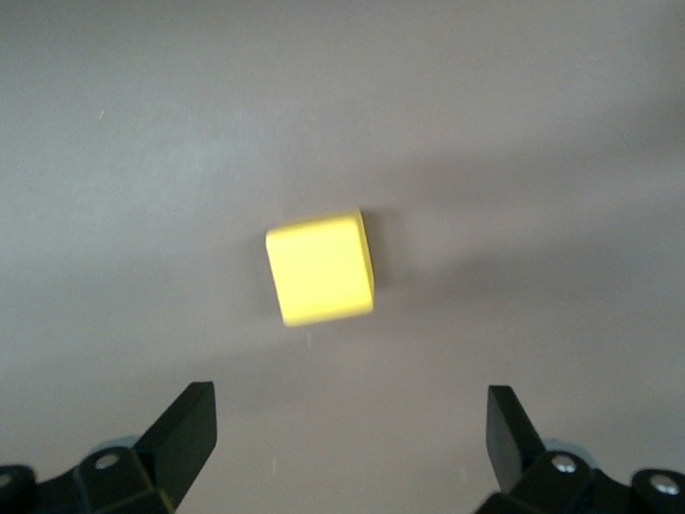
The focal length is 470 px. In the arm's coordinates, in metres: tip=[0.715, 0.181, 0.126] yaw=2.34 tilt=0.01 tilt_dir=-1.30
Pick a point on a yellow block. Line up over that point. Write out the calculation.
Yellow block: at (319, 268)
Where the gripper would land: (368, 297)
Gap right in the image ≈ -0.023 m
Gap up in the image ≈ 0.029 m
Image right, in the arm's axes = (cos(yaw), sin(yaw)) = (cos(2.34), sin(2.34)) = (-0.696, 0.718)
Image up, in the arm's axes = (-sin(yaw), cos(yaw)) = (-0.718, -0.696)
Move = gap right · image right + gap up · image up = -0.023 · (-0.696, 0.718) + 0.029 · (-0.718, -0.696) = (-0.005, -0.037) m
Target = tip + move = (0.715, 0.181) + (-0.005, -0.037) = (0.710, 0.144) m
Length of the move = √((-0.005)² + (-0.037)²) = 0.037 m
Lined up to begin with (within 0.02 m)? 0.037 ≥ 0.02, so no
